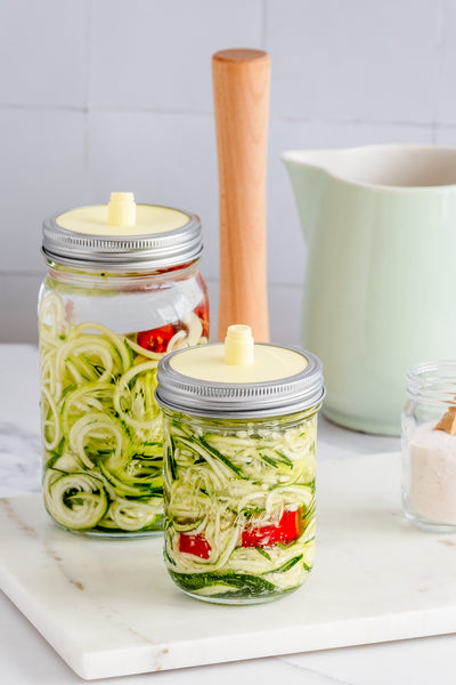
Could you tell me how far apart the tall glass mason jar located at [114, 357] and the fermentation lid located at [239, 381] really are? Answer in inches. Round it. Approximately 4 inches.
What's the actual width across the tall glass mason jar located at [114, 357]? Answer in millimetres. 95 millimetres or so.
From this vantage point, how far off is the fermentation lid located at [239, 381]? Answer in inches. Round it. Somewhere near 36 inches.
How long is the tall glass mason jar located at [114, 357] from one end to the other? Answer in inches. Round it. close to 8 inches
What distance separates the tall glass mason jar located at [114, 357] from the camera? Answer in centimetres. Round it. Its depth is about 98 centimetres.
